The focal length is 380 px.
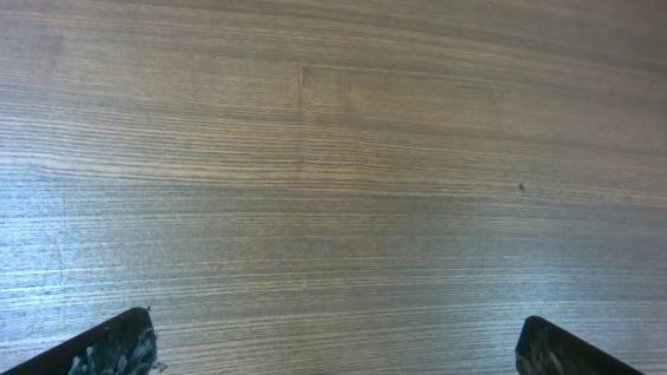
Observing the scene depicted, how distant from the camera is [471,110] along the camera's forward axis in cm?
32.5

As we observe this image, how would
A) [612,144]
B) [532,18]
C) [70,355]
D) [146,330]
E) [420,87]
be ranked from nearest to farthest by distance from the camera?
[70,355]
[146,330]
[420,87]
[612,144]
[532,18]

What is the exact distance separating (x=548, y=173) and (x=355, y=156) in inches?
6.75

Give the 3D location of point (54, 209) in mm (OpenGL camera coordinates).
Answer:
(-165, -13, -227)

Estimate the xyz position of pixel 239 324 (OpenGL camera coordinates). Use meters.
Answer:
(-0.056, -0.083, -0.228)

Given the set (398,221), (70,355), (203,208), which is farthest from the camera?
(398,221)

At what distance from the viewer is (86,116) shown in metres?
0.25

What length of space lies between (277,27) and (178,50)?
7.8 centimetres

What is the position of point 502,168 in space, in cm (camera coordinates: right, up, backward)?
(13.9, 1.6, -31.2)

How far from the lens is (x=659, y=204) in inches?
13.37

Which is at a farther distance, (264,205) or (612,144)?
(612,144)

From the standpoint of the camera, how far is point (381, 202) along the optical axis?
0.28m

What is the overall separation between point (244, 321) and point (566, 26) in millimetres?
418

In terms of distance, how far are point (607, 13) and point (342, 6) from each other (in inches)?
12.15

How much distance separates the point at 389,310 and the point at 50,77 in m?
0.27

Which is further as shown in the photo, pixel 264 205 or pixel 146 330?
pixel 264 205

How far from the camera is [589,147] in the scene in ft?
1.12

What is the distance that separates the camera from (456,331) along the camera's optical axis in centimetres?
25.7

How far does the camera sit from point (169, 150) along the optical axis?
0.835ft

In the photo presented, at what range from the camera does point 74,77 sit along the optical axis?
0.26m

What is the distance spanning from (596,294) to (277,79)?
299mm

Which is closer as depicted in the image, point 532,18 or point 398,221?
point 398,221

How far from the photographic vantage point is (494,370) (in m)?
0.25
